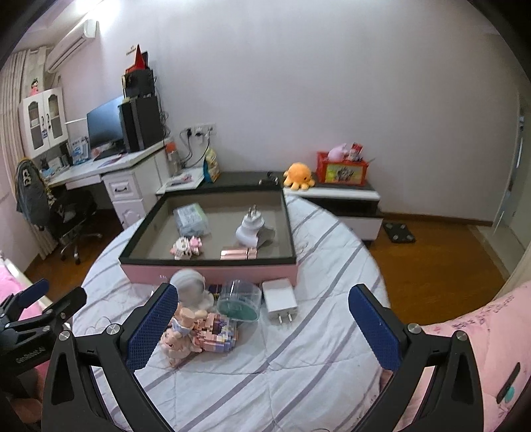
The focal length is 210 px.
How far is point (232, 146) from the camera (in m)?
1.402
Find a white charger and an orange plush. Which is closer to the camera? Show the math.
White charger: pixel (281, 303), depth: about 24.7 cm
Orange plush: pixel (297, 176), depth: about 119.5 cm
Depths: 24.7 < 119.5
Closer to the camera: white charger
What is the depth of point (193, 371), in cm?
18.7
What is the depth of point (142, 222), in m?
0.348
